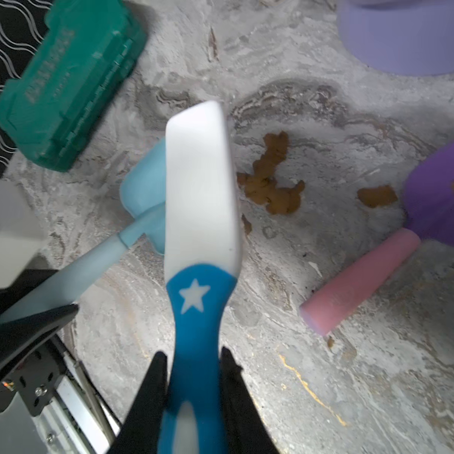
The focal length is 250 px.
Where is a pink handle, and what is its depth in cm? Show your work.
Pixel: (336, 300)
Endpoints: (308, 324), (416, 234)
Apparent span = √((416 - 308)² + (324 - 234)²) = 141 px
Real span ≈ 10.6 cm
Depth = focal length × real span / apparent span = 250 × 10.6 / 141 = 18.8 cm
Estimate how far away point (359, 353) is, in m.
0.206
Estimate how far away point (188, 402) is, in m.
0.072
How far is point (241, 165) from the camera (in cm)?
28.0
